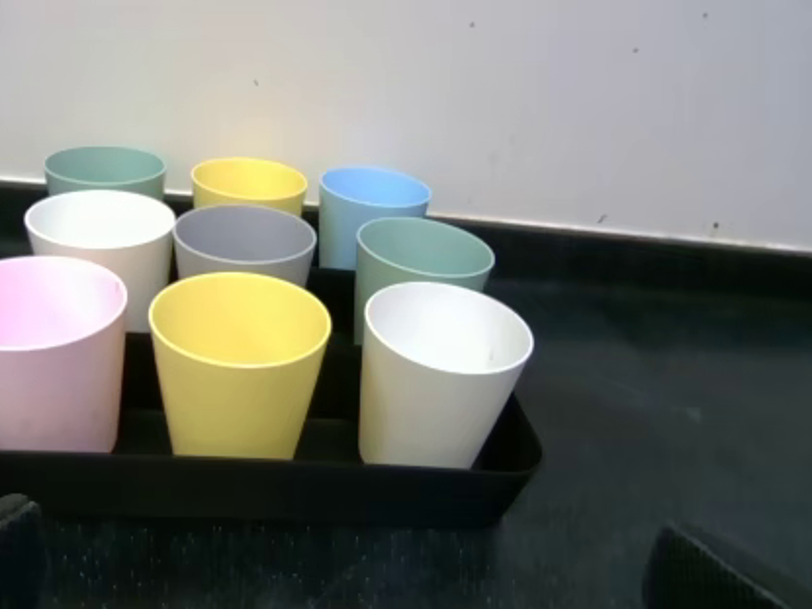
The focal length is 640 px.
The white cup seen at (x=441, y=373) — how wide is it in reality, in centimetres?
Maybe 6.2cm.

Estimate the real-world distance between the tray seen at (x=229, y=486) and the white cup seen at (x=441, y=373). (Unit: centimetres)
Looks like 9.9cm.

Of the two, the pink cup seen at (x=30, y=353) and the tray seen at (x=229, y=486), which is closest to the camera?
Closer: the pink cup

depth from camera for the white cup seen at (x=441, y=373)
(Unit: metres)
Roughly 0.244m.

